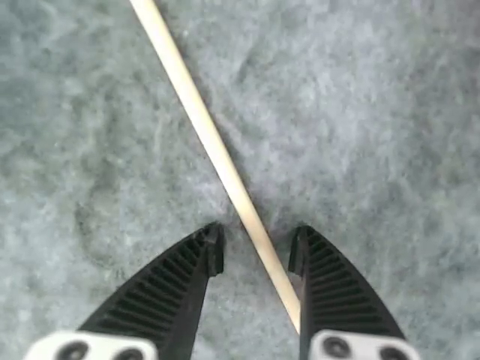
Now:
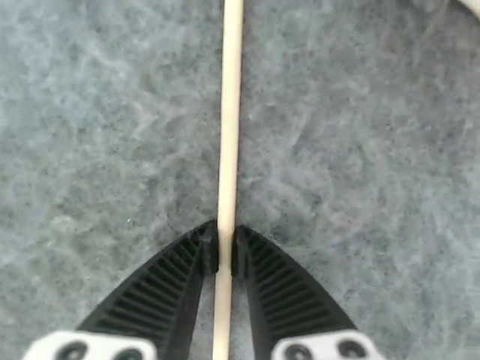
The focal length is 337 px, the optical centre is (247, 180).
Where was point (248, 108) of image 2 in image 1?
[182, 23]
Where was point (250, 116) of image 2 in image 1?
[184, 33]
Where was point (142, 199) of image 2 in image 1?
[65, 122]
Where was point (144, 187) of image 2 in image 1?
[65, 107]
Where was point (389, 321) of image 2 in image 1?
hidden
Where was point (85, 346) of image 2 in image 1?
on the gripper
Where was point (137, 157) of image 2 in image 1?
[56, 74]
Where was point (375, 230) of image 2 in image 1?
[318, 171]
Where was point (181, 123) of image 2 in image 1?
[104, 36]
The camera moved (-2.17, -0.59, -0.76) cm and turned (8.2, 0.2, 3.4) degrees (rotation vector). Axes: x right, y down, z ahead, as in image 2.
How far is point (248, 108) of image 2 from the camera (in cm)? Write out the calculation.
In image 1: (182, 23)
Lens distortion: small
Corrected for the turn = (182, 23) rotated by (-8.2, -0.2, -3.4) degrees = (177, 82)
Disparity in x = 177 - 248 = -71 px
Pixels from centre = 177 - 247 = -70 px
Depth = (focal length * move right - pixels from centre * move ahead) / disparity = (337 * (-2.17) - (-70) * (-0.76)) / (-71) = (-731.29 - 53.2) / (-71) = -784.49 / (-71) = 11.0 cm
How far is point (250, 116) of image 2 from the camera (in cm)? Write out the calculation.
In image 1: (184, 33)
Lens distortion: small
Corrected for the turn = (184, 33) rotated by (-8.2, -0.2, -3.4) degrees = (179, 91)
Disparity in x = 179 - 250 = -71 px
Pixels from centre = 179 - 247 = -68 px
Depth = (focal length * move right - pixels from centre * move ahead) / disparity = (337 * (-2.17) - (-68) * (-0.76)) / (-71) = (-731.29 - 51.68) / (-71) = -782.97 / (-71) = 11.0 cm
